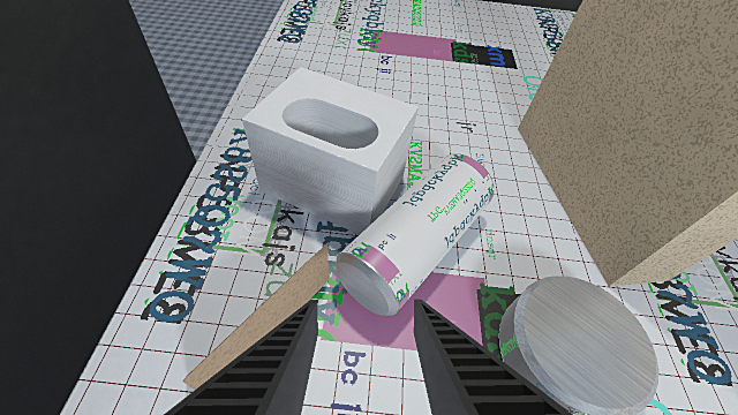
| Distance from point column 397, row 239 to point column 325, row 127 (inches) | 5 inches |
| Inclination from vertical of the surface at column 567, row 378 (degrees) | 90° |
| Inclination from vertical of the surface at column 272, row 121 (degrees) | 90° |
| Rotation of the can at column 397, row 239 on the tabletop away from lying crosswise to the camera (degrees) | 50° |
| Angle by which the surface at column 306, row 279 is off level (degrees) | 90° |
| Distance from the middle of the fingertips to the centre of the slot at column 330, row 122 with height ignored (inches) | 6 inches |
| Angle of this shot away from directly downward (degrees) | 38° |
